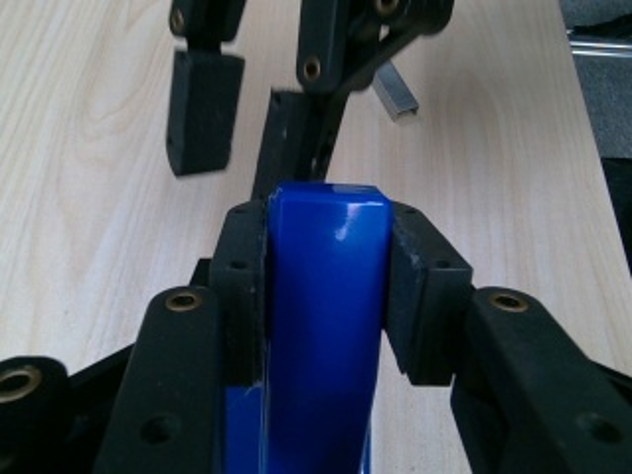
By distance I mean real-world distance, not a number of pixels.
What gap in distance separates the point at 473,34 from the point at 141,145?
0.648 ft

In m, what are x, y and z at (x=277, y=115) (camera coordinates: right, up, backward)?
(-0.010, 0.032, -0.112)

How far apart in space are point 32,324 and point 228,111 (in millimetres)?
127

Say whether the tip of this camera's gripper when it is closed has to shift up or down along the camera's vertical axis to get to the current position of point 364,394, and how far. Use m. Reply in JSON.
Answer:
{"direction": "down", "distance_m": 0.025}

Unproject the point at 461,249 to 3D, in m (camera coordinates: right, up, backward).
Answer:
(0.064, -0.006, -0.194)

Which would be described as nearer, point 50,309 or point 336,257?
point 336,257

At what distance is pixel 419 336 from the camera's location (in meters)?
0.08

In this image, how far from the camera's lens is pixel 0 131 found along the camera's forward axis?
0.21 metres

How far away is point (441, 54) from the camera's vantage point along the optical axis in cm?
24.5

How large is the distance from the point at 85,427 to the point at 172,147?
9.4 cm

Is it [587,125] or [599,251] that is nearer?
[599,251]

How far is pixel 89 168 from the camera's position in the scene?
0.21 m

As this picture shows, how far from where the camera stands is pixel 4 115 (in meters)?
0.22

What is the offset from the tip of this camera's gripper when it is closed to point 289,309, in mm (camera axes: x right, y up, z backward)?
(-9, -7, 33)

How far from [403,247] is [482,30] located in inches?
8.97

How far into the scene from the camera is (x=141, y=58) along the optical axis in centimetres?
23.9

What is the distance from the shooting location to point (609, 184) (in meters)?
0.24

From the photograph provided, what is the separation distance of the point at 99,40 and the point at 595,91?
1077mm

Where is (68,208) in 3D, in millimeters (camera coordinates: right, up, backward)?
(-119, 14, -197)

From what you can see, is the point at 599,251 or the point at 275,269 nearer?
the point at 275,269

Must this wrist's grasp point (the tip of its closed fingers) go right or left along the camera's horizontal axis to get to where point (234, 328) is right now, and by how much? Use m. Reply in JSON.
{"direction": "left", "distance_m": 0.018}

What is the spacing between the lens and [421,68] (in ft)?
0.79

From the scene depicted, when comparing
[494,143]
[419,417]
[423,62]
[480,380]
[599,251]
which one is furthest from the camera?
[423,62]

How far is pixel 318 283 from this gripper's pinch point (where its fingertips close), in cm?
3.4

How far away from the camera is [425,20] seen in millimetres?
102

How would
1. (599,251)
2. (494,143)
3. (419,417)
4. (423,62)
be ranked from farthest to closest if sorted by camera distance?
1. (423,62)
2. (494,143)
3. (599,251)
4. (419,417)

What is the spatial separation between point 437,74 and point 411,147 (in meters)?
0.05
